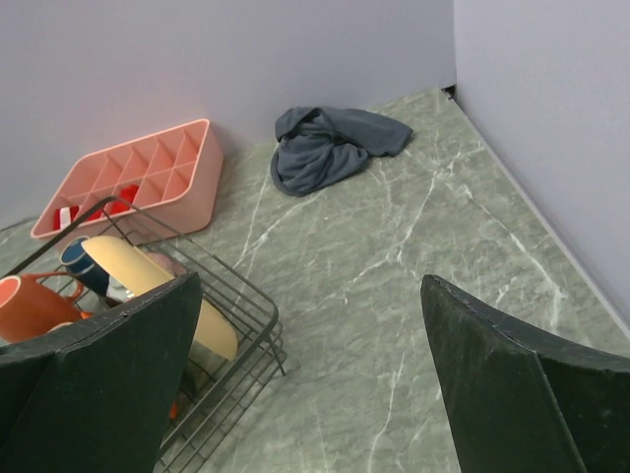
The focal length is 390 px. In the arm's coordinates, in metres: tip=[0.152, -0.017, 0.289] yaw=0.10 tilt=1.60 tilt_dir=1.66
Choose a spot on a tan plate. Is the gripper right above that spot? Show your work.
Tan plate: at (141, 275)
Where the gripper would land: (410, 454)
Gap right in the picture ≈ -0.195 m
Gap up in the picture ≈ 0.113 m
Picture right, in the arm's axes = (cos(yaw), sin(yaw)) = (cos(0.10), sin(0.10)) = (0.995, 0.100)
Picture up, in the arm's axes = (-sin(yaw), cos(yaw)) = (-0.100, 0.995)
Move = gap right * picture right + gap up * picture up = -0.195 * (0.995, 0.100) + 0.113 * (-0.100, 0.995) = (-0.205, 0.093) m
New position = tip + move = (0.152, -0.017) + (-0.205, 0.093) = (-0.053, 0.076) m
Distance to move = sqrt((-0.205)^2 + 0.093^2) = 0.225 m
Lined up (within 0.02 m)? 0.225 >= 0.02, so no
